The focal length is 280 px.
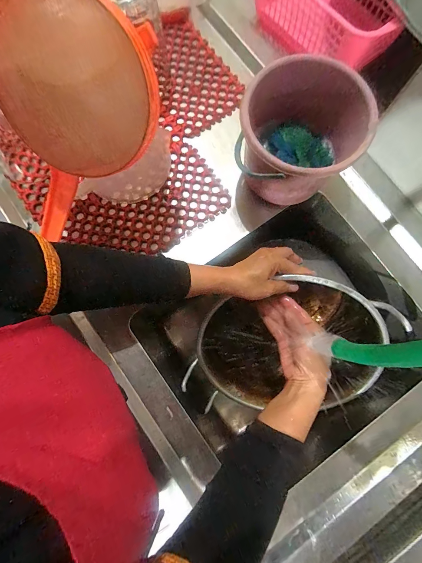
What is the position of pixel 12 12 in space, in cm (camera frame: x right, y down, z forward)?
(-18.2, -24.7, 25.9)

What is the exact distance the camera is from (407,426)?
42.8cm

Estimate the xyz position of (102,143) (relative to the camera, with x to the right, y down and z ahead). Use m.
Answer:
(-0.121, -0.153, 0.313)

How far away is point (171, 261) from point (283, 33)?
0.491 meters

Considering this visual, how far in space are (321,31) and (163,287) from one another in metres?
0.488

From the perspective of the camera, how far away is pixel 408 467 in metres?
0.404

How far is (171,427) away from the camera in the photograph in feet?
1.374

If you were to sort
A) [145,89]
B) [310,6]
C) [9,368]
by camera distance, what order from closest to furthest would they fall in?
[9,368] < [145,89] < [310,6]

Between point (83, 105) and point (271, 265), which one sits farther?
point (271, 265)

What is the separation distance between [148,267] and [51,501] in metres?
0.267

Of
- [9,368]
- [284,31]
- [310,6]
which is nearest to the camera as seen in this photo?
[9,368]

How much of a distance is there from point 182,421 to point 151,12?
60.7 centimetres

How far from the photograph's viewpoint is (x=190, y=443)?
16.52 inches

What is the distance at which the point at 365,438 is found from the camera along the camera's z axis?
0.426 m

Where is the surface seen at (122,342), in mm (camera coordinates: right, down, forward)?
(-139, 96, 442)

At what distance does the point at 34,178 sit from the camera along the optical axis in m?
0.482

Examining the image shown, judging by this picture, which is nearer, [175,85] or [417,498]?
[417,498]

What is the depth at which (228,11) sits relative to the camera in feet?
1.802

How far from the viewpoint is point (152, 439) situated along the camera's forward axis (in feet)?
1.352

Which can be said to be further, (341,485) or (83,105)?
(341,485)

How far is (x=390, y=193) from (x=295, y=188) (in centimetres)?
21.2

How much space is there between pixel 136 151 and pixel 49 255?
15.1 centimetres

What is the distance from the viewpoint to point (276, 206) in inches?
19.22
